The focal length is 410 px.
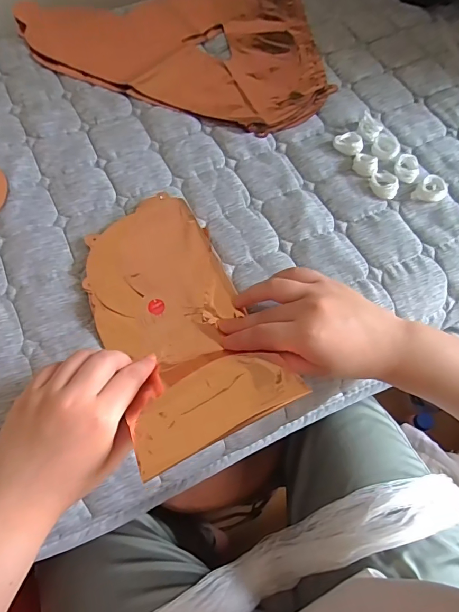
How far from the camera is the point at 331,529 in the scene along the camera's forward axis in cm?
48.4

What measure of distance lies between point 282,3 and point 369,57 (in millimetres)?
150

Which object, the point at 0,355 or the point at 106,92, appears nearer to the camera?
the point at 0,355

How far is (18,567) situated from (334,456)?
0.389 m

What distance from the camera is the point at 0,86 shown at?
0.535 meters

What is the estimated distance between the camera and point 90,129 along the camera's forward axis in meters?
0.504

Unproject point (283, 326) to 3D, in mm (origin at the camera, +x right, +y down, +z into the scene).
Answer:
(43, 17, 322)

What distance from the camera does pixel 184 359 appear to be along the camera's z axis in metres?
0.361

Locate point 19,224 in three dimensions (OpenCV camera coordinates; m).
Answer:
(-0.219, -0.084, 0.438)

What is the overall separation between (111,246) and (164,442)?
0.210m

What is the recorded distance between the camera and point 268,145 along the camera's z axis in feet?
1.580

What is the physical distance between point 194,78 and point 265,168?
6.77 inches

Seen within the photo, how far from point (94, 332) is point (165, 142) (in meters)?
0.250

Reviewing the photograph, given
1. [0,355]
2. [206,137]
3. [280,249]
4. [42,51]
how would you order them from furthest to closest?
1. [42,51]
2. [206,137]
3. [280,249]
4. [0,355]

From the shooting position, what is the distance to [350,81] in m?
0.529

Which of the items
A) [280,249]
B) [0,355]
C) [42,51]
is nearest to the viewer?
[0,355]

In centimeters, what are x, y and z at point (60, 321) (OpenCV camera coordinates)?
(-15.6, 1.5, 38.1)

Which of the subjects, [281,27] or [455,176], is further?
[281,27]

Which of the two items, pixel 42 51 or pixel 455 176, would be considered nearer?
pixel 455 176

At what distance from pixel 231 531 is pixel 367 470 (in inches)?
23.84

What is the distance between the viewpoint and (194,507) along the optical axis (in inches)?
22.90

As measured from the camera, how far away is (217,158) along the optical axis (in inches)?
18.75

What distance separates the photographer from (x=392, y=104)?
0.509 metres
